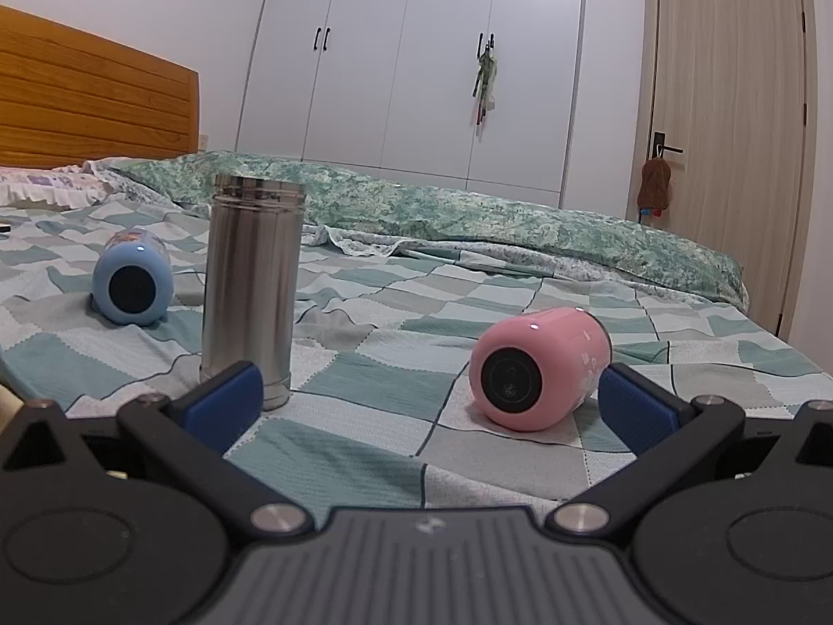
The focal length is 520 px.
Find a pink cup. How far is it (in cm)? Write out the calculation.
Pixel: (533, 365)
Edges: (529, 314), (553, 424)
Size in pixels = √((553 - 529)² + (424 - 314)²) = 113 px
Physical size ≈ 7.8 cm
Depth = focal length × physical size / size in pixels = 520 × 7.8 / 113 = 35.9 cm
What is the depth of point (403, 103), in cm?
244.2
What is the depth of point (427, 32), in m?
2.40
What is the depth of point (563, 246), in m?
1.11
